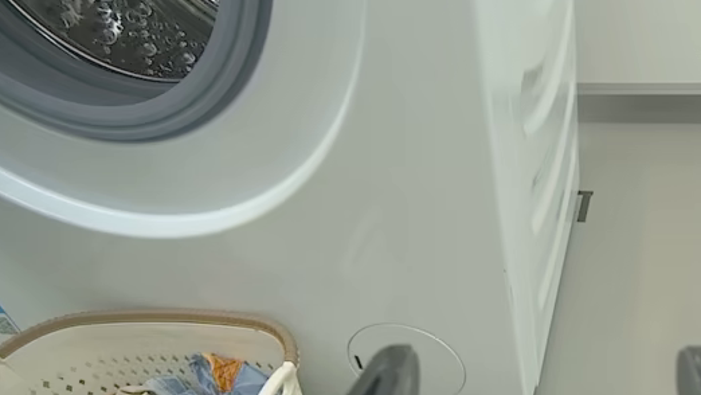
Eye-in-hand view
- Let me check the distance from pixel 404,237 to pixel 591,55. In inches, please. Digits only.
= 26.6
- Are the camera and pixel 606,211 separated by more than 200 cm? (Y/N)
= N
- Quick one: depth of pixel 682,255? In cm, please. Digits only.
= 77.8
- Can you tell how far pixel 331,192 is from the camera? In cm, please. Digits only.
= 51.3
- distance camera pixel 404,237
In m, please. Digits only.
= 0.513
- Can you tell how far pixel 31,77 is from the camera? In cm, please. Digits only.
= 60.5
